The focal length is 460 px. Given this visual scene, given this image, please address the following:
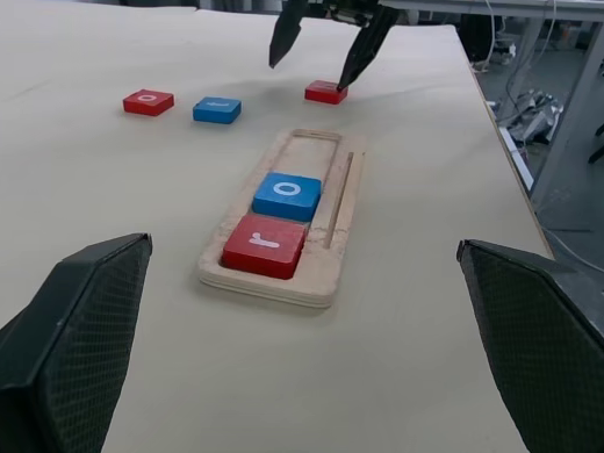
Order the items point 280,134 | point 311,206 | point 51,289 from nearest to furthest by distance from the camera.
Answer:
1. point 51,289
2. point 311,206
3. point 280,134

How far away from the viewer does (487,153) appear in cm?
31.8

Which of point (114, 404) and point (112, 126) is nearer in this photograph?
point (114, 404)

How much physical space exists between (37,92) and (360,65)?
10.76 inches

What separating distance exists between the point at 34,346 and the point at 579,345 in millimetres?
74

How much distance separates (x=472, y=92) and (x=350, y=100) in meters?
0.124

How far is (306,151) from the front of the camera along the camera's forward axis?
289mm

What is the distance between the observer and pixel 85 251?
0.253 ft

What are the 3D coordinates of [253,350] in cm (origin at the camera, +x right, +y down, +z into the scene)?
(-1.7, 4.3, 15.6)

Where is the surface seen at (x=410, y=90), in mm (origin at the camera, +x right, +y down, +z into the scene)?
(97, -123, 414)

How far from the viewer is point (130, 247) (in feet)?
0.283

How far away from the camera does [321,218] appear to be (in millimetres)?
214

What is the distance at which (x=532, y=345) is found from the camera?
76 mm

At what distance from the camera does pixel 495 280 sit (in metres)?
0.089

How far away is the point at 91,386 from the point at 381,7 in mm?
370

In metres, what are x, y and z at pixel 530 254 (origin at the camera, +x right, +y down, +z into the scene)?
(0.042, 0.005, 0.086)

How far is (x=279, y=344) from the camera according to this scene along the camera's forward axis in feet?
0.524

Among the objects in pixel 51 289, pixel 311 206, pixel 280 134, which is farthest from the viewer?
pixel 280 134

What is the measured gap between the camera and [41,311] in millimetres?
62

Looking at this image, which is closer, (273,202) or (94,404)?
(94,404)

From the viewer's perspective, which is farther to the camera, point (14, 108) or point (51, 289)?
point (14, 108)

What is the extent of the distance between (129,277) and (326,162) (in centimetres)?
20.4
